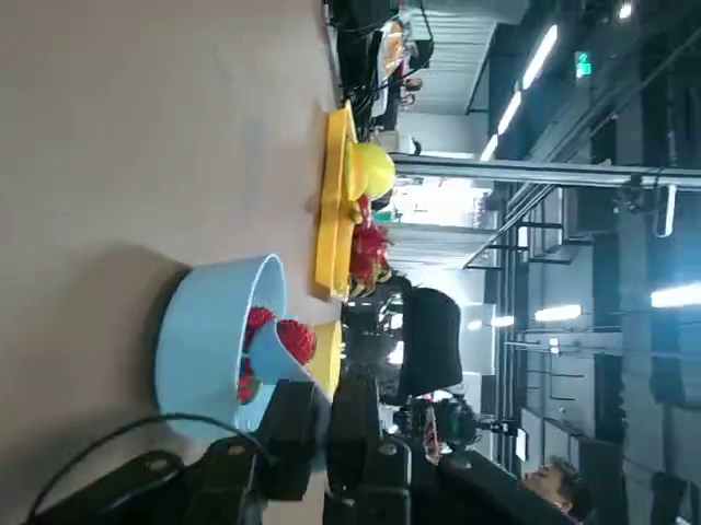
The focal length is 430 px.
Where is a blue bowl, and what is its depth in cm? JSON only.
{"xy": [200, 339], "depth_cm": 19.9}
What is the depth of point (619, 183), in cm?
101.9
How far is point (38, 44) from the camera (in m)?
0.142
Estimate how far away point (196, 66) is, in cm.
24.9
